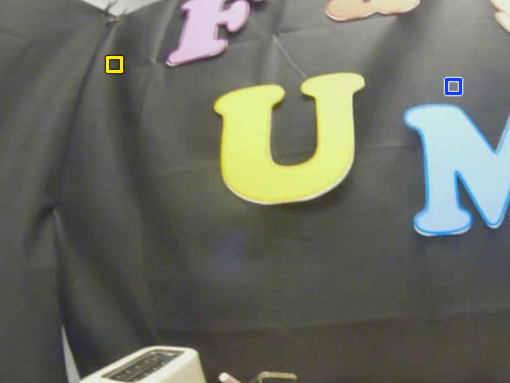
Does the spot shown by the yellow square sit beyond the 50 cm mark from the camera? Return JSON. {"result": true}
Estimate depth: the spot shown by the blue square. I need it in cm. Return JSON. {"result_cm": 70.9}
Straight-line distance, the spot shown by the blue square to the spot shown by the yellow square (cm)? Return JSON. {"result_cm": 104.9}
